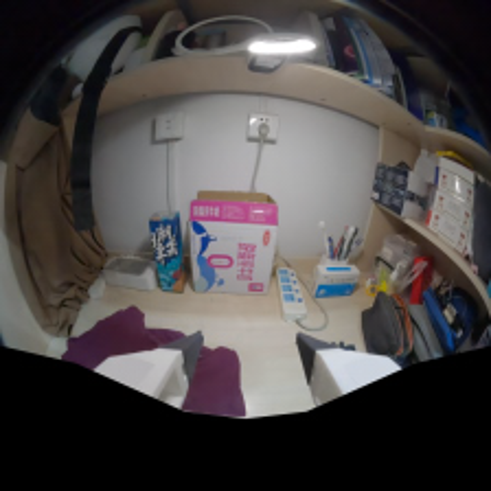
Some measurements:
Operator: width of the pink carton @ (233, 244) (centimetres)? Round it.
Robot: Somewhere near 22 centimetres.
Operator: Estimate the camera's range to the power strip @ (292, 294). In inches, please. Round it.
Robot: It's 21 inches away.
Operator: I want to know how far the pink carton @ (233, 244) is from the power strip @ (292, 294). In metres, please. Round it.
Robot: approx 0.22 metres
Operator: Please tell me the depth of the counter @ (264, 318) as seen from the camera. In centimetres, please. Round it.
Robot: The depth is 48 centimetres.
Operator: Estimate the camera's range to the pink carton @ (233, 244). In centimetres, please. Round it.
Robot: The pink carton @ (233, 244) sits about 49 centimetres away.
